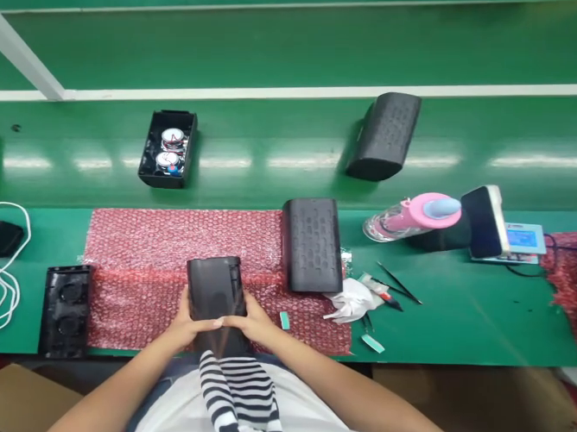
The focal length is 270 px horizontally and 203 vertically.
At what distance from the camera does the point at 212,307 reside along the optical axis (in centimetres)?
40.8

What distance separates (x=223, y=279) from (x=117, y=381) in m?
0.23

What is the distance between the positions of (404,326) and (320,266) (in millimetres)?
265

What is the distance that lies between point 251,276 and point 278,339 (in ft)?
0.60

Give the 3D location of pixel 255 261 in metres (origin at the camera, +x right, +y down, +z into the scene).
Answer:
(-0.066, 0.124, 0.551)

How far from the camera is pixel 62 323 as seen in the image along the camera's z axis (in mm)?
428

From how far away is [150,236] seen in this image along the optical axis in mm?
532

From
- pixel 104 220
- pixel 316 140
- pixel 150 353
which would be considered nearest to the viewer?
pixel 150 353

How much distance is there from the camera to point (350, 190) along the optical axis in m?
0.69

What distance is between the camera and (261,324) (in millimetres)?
403

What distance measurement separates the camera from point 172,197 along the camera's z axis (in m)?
0.61

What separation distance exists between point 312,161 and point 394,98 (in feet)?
0.73

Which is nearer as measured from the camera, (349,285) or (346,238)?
(349,285)

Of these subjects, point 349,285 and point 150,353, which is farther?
point 349,285

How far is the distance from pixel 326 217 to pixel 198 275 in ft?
0.86

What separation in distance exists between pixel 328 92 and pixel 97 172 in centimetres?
61.3

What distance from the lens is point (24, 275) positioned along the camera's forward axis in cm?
45.1

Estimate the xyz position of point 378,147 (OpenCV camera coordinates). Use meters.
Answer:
(0.170, -0.176, 0.615)

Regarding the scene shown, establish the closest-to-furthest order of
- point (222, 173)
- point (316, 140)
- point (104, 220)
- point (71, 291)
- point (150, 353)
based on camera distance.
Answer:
point (150, 353), point (71, 291), point (104, 220), point (222, 173), point (316, 140)

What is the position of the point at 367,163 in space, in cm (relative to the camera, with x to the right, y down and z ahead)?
(15.5, -14.0, 63.2)

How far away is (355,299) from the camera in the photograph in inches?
20.12

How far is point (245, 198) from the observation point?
63.4 cm

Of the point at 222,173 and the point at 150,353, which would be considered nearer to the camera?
the point at 150,353
